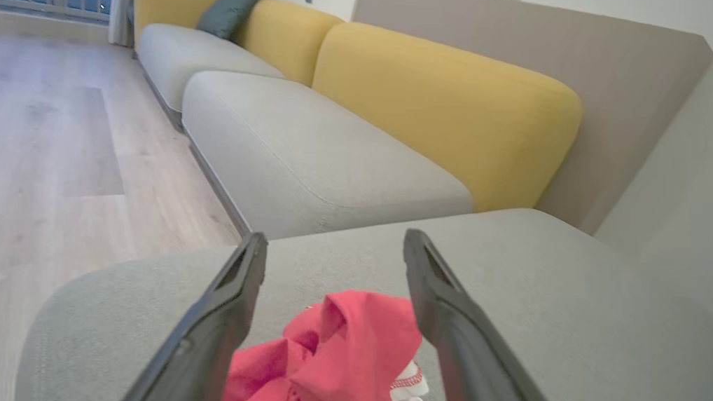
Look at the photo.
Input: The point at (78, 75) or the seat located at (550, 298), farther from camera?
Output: the point at (78, 75)
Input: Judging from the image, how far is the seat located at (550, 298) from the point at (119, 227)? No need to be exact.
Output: ~1.07 m
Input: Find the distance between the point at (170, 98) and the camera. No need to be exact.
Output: ~1.58 m
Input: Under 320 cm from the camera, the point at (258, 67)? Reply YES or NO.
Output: YES
